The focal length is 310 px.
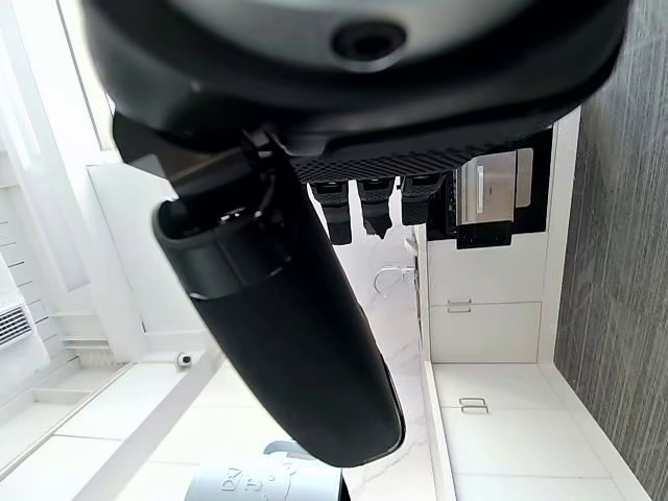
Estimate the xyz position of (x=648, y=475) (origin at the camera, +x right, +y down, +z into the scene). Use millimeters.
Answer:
(1149, 776, 1119)

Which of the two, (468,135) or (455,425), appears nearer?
(468,135)

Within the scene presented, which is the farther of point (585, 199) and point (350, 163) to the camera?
point (585, 199)

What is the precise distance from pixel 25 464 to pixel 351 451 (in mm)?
2530

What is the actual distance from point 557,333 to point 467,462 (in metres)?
0.90

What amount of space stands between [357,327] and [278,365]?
0.02 meters

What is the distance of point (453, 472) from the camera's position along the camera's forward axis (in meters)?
1.31

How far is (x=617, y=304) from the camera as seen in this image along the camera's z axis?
1265mm

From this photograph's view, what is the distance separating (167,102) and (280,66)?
0.02 metres

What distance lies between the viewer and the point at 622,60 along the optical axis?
44.30 inches

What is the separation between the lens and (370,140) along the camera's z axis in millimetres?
62

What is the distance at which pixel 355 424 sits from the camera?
0.267 ft

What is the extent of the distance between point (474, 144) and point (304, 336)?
0.176 ft

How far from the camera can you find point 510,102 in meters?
0.05

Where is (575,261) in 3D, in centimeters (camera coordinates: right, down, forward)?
(117.1, -0.7, 153.1)

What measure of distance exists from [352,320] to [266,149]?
42mm

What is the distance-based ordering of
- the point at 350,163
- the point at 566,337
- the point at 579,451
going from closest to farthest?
1. the point at 350,163
2. the point at 579,451
3. the point at 566,337

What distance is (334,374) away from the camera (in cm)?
7.3

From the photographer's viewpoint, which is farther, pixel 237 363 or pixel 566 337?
pixel 566 337

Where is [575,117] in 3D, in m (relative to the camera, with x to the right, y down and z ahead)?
(1.086, -0.655, 1.413)

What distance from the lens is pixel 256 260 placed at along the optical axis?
61 millimetres

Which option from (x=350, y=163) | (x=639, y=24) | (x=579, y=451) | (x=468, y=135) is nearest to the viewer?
(x=468, y=135)

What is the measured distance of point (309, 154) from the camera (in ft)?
0.23
